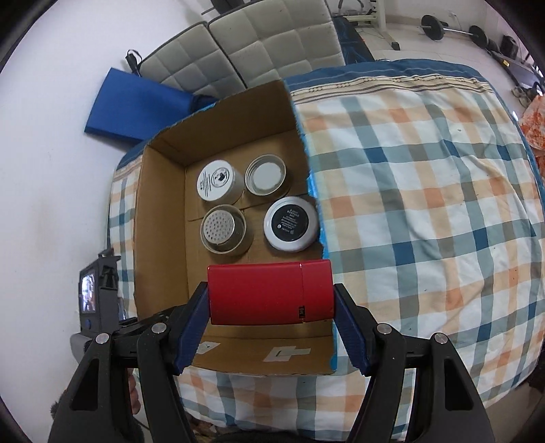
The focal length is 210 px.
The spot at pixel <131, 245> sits 0.426 m from the camera.
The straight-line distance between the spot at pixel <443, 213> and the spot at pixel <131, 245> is 0.617 m.
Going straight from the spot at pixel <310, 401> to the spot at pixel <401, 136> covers 0.428 m.
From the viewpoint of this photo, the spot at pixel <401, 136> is 0.256 m away.
